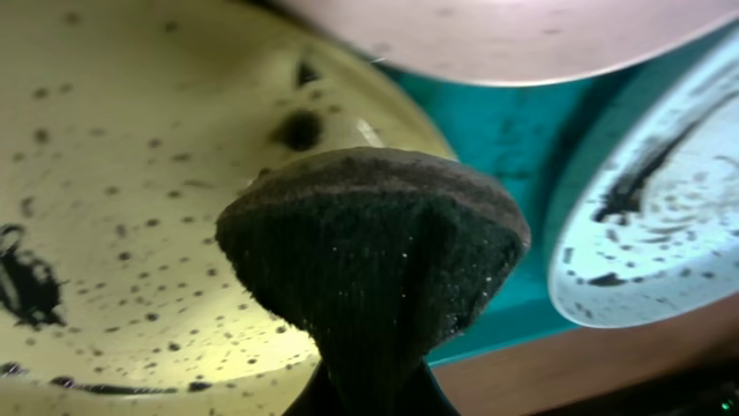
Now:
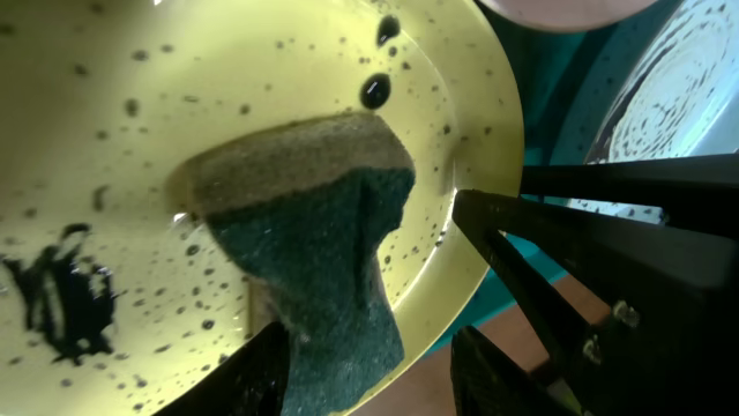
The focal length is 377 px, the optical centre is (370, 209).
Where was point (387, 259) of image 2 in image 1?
hidden
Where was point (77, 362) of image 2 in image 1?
[37, 329]
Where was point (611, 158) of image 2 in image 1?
[647, 212]
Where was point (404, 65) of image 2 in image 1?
[333, 107]
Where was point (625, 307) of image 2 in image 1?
moved
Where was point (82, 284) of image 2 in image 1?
[27, 272]
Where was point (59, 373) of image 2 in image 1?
[23, 335]
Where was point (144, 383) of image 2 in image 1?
[101, 352]
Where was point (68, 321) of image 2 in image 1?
[22, 298]
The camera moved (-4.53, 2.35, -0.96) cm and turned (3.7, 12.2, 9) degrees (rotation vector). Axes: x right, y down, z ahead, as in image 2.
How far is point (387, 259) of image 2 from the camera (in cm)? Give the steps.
Match in image 1: hidden, so can't triangulate
Estimated depth: about 15.3 cm
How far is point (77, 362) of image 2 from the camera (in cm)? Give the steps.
Match in image 1: (37, 329)
Lens distortion: small
With the camera's turn undone = (37, 329) rotated by (-3.7, -12.2, -9) degrees = (-123, 466)
Disparity in x = -123 - 77 = -200 px
Pixels from centre = -123 - 370 = -493 px
Depth = (focal length * move right - pixels from centre * move ahead) / disparity = (377 * (-4.53) - (-493) * (-0.96)) / (-200) = (-1707.81 - 473.28) / (-200) = -2181.09 / (-200) = 10.9 cm
